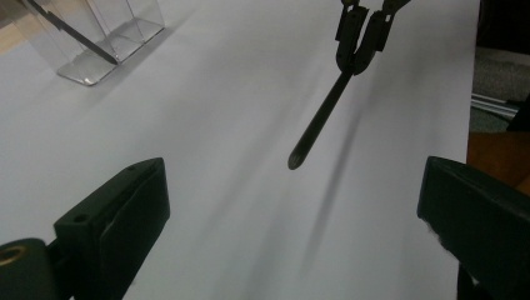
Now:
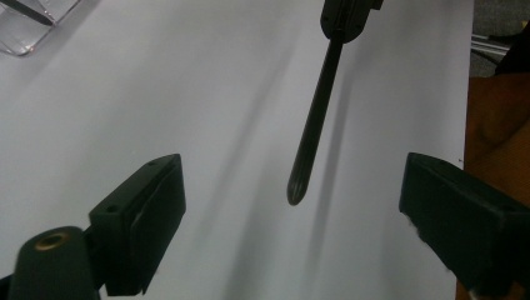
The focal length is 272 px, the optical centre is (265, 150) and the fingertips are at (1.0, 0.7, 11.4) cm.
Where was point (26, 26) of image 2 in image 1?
[97, 64]
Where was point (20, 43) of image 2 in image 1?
[91, 76]
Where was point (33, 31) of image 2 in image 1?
[101, 68]
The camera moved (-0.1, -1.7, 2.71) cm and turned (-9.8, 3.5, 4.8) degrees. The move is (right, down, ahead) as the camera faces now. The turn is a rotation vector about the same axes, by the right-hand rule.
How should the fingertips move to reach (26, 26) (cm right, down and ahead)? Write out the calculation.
In image 1: (97, 64)
Lens distortion: small, but the point shifts too little to triangulate reliably
Estimated depth ≈ 22.2 cm
Right of the camera = (x − centre x) × depth ÷ focal length = (26 − 265) × 22.2 ÷ 272 = -19.5 cm
Down from the camera = (y − centre y) × depth ÷ focal length = (26 − 150) × 22.2 ÷ 272 = -10.1 cm
Offset = (right, down, depth) − fingertips = (-19.5, -10.1, 22.2) − (1.0, 0.7, 11.4) = (-20.5, -10.8, 10.8) cm
Between the fingers? no
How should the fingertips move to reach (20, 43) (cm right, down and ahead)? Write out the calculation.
In image 1: (91, 76)
Lens distortion: small
Without the rotation = (91, 76) rotated by (9.8, -3.5, -4.8) degrees = (46, 36)
Parallax in x = 46 − 20 = 26 px
Pixels from centre = 46 − 265 = -219 px
Depth = (focal length × move right − pixels from centre × move ahead) ÷ parallax = (272 × (-0.1) − (-219) × 2.71) ÷ 26 = (-27.2 − (-593.49)) ÷ 26 = 566.29 ÷ 26 = 21.8 cm
Right of the camera ≈ -19.8 cm
Down from the camera ≈ -8.7 cm
Offset = (right, down, depth) − fingertips = (-19.8, -8.7, 21.8) − (1.0, 0.7, 11.4) = (-20.8, -9.4, 10.4) cm
Between the fingers? no
